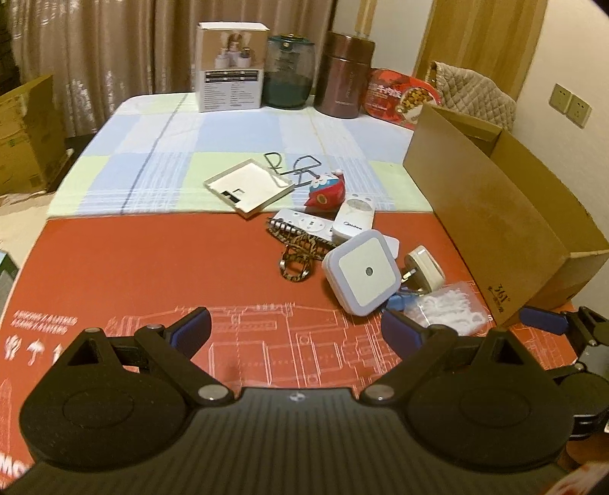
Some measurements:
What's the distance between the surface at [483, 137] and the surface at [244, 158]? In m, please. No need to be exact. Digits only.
0.45
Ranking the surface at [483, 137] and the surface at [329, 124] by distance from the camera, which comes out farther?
surface at [329, 124]
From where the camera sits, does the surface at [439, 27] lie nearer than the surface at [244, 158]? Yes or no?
no
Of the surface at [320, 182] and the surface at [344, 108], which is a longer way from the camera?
surface at [344, 108]
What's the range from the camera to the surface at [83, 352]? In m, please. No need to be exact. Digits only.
0.07
